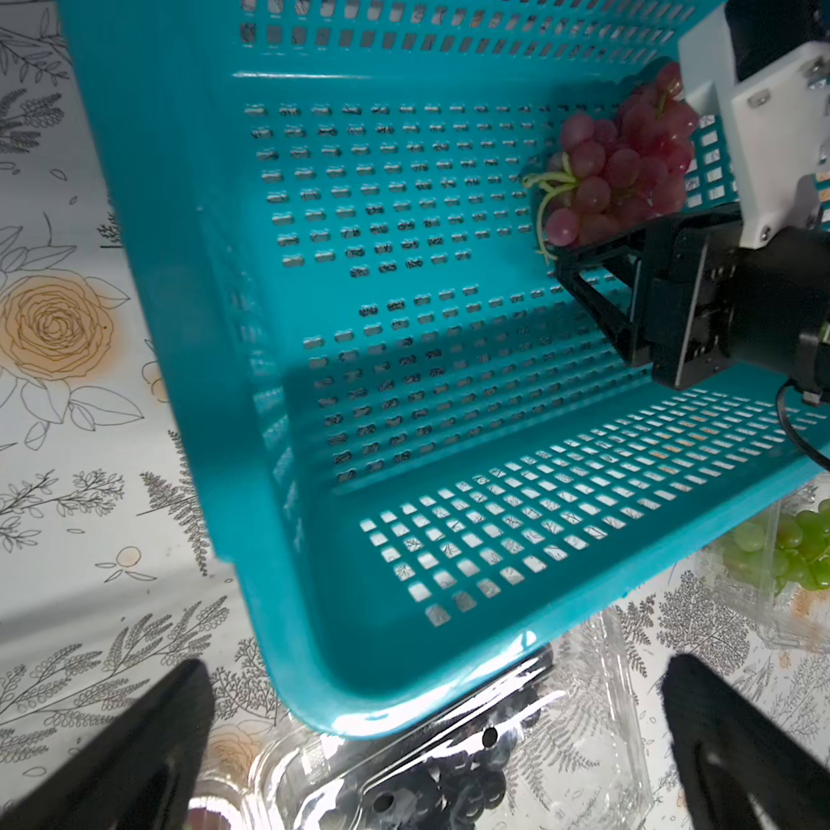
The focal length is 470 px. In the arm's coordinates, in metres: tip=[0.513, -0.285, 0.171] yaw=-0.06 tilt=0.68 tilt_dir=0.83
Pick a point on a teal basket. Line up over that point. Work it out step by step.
Teal basket: pixel (449, 476)
Where the gripper would land: (296, 536)
Gap right in the image ≈ 0.071 m
Gap up in the image ≈ 0.026 m
Image right, in the arm's axes = (cos(yaw), sin(yaw)) = (cos(-0.06), sin(-0.06)) = (0.998, -0.060)
Image up, in the arm's axes = (-sin(yaw), cos(yaw)) = (0.060, 0.998)
Move = gap right × image right + gap up × image up = 0.071 × (0.998, -0.060) + 0.026 × (0.060, 0.998) = (0.072, 0.022) m
Target = tip + move = (0.513, -0.285) + (0.072, 0.022) = (0.585, -0.263) m
Distance to move = √(0.072² + 0.022²) = 0.075 m
Lined up before the move (within 0.02 m)? 0.075 ≥ 0.02, so no
